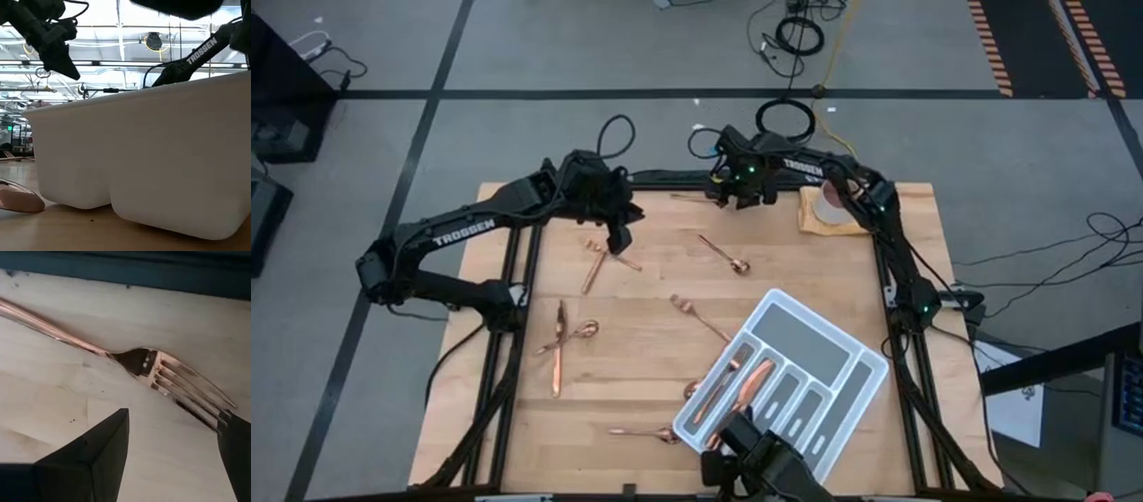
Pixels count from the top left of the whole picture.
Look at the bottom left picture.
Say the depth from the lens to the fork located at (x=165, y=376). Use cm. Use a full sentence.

The camera sees the fork located at (x=165, y=376) at a depth of 11.4 centimeters.

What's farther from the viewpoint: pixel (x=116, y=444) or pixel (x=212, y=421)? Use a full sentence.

As for pixel (x=116, y=444) and pixel (x=212, y=421), the farther away is pixel (x=212, y=421).

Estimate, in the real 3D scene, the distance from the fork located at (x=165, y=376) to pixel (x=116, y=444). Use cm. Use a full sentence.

Taking depth into account, the fork located at (x=165, y=376) and pixel (x=116, y=444) are 4.8 centimeters apart.

